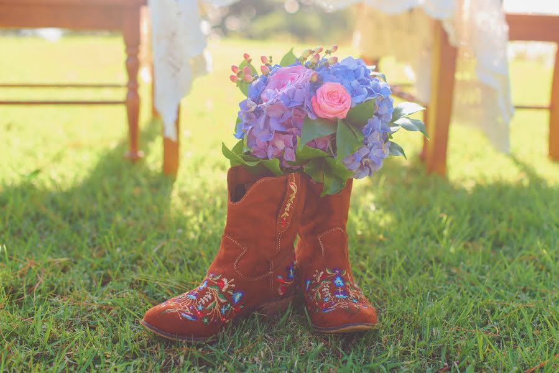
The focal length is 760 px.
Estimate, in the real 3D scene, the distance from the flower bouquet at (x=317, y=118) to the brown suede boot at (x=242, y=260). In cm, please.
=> Roughly 23.3 cm.
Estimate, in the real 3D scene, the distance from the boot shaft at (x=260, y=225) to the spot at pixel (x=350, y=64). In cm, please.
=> Roughly 26.2 cm.
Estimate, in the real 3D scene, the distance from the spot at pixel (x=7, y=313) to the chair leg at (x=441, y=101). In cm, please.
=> Roughly 107.3 cm.
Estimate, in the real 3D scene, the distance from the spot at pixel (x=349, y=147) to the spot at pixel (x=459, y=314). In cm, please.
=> Roughly 31.8 cm.
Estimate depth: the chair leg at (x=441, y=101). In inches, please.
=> Roughly 69.0 in.
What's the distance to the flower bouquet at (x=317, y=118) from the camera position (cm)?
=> About 105.4 cm.
